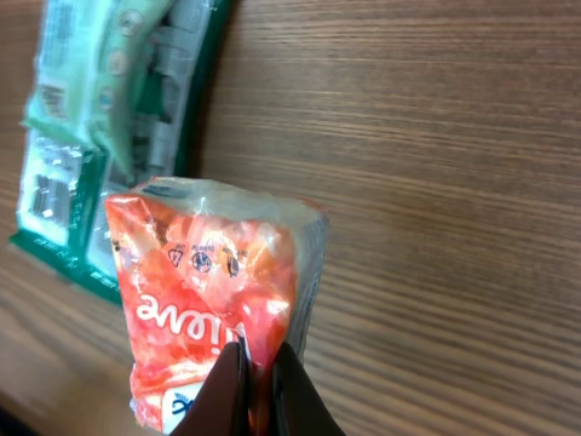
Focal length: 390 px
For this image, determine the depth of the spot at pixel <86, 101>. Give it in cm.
19.2 cm

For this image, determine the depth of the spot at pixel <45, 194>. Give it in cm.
25.4 cm

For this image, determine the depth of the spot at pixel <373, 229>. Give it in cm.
18.3 cm

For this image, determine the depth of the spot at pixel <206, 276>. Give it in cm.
9.4 cm

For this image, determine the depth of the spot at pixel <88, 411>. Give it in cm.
29.9 cm

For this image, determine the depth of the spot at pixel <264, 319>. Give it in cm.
8.7 cm

